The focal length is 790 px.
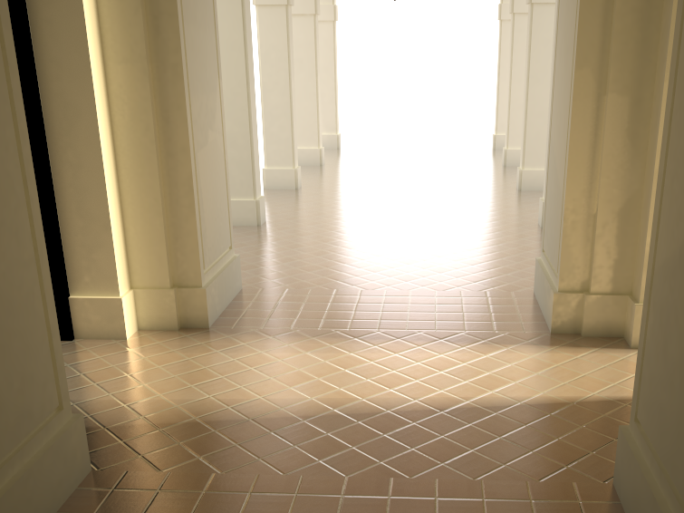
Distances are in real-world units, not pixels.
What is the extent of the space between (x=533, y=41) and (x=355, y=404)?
1156 cm

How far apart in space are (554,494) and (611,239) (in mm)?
3388

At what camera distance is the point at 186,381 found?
688cm

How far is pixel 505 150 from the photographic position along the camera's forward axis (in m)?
20.2

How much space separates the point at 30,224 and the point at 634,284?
541 cm

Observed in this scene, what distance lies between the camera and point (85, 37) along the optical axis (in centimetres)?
737

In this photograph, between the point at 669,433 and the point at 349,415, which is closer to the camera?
the point at 669,433

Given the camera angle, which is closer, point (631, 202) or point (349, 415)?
point (349, 415)

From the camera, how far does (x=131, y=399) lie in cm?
653

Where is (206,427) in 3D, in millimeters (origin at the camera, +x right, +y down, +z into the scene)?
(-1031, 1294, 5970)

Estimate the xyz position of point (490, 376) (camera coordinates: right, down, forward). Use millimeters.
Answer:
(1297, 1044, 6803)

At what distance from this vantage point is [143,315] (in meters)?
8.22

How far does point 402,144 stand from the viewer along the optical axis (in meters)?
25.6

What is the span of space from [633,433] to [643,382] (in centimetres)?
39

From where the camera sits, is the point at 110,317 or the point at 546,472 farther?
the point at 110,317

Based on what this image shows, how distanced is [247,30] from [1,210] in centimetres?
893

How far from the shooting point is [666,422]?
4.06 metres

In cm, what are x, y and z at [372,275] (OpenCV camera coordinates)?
(40, 25, 1016)

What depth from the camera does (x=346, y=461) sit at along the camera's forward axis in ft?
17.6

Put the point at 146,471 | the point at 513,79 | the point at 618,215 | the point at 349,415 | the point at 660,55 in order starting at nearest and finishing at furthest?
1. the point at 146,471
2. the point at 349,415
3. the point at 660,55
4. the point at 618,215
5. the point at 513,79

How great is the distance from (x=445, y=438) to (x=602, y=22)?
404 cm

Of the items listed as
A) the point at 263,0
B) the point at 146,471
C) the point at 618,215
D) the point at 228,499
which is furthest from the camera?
the point at 263,0

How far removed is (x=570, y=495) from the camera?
4846mm
